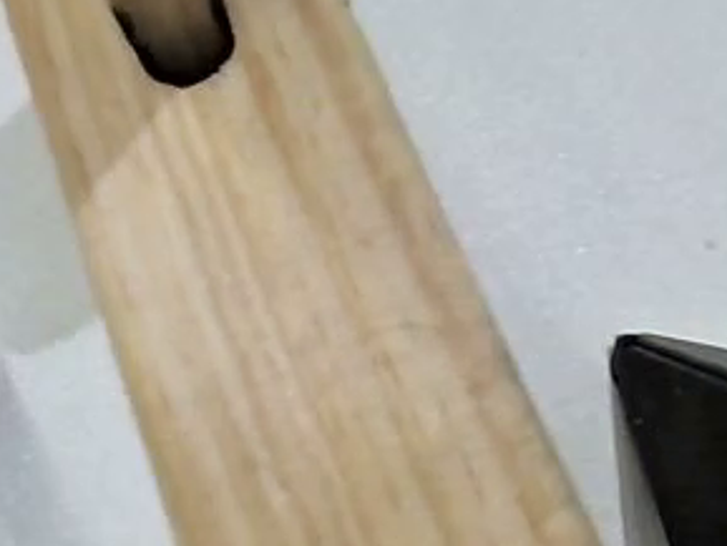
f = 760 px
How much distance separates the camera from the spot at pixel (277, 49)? Roughly 9 cm
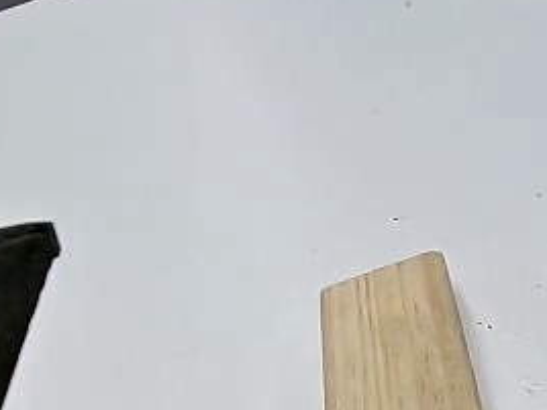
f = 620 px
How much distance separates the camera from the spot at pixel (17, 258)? Roughly 10 cm
